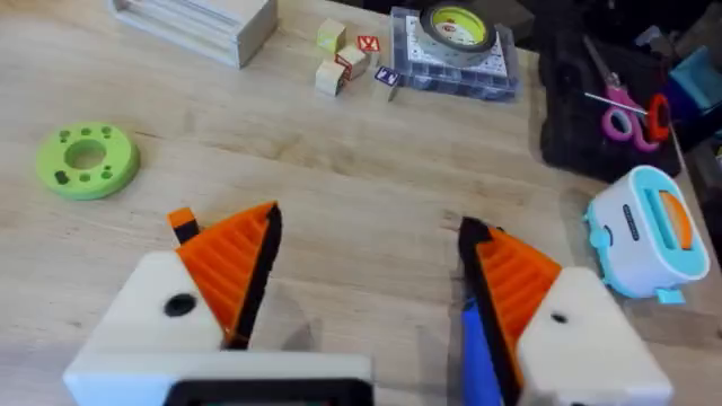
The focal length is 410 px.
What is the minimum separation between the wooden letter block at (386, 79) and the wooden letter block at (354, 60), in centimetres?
Approx. 2.2 centimetres.
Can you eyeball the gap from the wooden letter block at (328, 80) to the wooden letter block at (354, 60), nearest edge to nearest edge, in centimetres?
Approx. 1.0 centimetres.
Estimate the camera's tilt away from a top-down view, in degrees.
Approx. 30 degrees.
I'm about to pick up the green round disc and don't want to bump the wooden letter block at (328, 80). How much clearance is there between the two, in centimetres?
Approx. 22.7 centimetres.
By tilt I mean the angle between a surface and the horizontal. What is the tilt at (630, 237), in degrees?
Approx. 89 degrees.
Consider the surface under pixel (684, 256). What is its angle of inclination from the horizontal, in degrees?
Approx. 1 degree.
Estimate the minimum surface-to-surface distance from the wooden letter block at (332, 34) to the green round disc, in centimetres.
Approx. 28.4 centimetres.
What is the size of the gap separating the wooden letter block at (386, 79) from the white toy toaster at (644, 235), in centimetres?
Approx. 28.1 centimetres.
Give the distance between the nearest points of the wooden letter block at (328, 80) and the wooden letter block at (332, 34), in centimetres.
Approx. 5.2 centimetres.
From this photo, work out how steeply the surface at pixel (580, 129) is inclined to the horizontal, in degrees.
Approx. 8 degrees.
